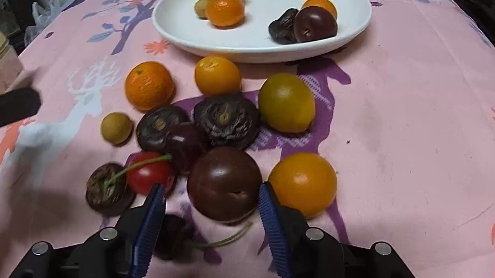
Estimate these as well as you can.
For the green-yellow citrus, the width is 0.038 m.
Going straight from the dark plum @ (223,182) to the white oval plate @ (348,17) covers 0.240 m.
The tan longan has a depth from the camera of 0.179 m.
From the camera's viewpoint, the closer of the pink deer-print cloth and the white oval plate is the pink deer-print cloth.
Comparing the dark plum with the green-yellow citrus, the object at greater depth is the green-yellow citrus.
